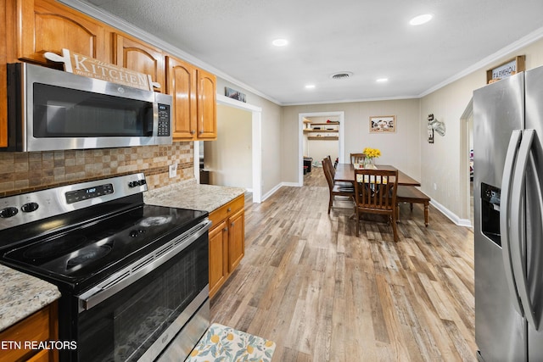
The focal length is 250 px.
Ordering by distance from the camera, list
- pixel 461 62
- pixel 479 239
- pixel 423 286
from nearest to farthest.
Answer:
pixel 479 239 → pixel 423 286 → pixel 461 62

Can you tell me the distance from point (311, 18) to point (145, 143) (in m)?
1.73

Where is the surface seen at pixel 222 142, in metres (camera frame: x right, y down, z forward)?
(-1.26, -1.01, 6.46)

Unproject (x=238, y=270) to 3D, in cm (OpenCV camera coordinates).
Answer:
(-35, 95, 265)

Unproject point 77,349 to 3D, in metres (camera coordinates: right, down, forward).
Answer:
(-0.71, 0.62, 0.92)

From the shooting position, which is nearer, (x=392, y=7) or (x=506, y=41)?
(x=392, y=7)

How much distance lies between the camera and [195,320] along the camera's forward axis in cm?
168

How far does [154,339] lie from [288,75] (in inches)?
152

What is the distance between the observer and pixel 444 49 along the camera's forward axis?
296 centimetres

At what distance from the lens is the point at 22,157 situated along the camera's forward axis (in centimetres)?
137

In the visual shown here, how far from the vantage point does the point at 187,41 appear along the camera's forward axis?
2654 mm

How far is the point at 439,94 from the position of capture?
4836 millimetres

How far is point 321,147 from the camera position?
11898 millimetres

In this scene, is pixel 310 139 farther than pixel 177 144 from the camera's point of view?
Yes

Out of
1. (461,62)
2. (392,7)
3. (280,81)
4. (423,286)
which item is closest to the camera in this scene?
(392,7)

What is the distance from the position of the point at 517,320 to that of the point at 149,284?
1.73 meters

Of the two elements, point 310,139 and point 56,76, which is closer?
point 56,76

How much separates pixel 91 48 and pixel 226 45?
1629mm

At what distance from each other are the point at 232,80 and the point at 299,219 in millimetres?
2663

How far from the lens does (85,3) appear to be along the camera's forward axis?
186 cm

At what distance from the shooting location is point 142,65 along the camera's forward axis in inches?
68.5

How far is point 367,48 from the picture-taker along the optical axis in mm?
2908

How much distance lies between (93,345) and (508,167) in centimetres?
184
